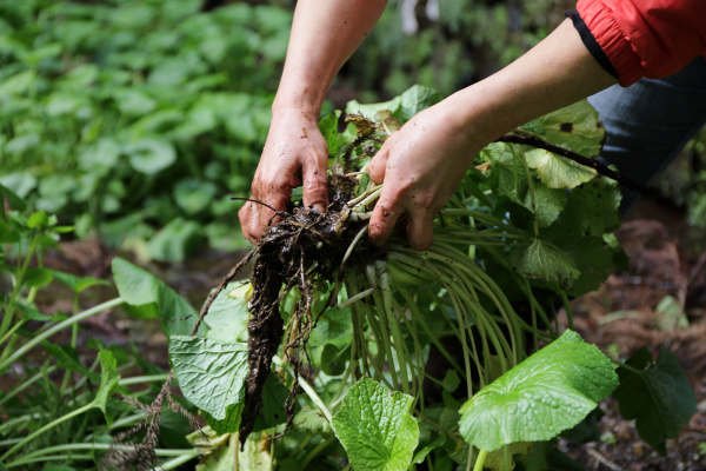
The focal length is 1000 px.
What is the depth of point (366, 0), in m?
1.193
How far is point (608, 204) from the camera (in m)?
1.247
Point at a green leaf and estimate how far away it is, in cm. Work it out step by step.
Position in the image: (539, 396)
Opposite edges: (463, 436), (608, 359)
Size in pixels = sqrt((608 - 463)^2 + (436 - 359)^2) = 164 px
True size: about 16.0 cm
Distance from the camera = focal length * true size / size in pixels = 1000 * 16.0 / 164 = 97.6 cm
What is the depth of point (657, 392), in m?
1.284
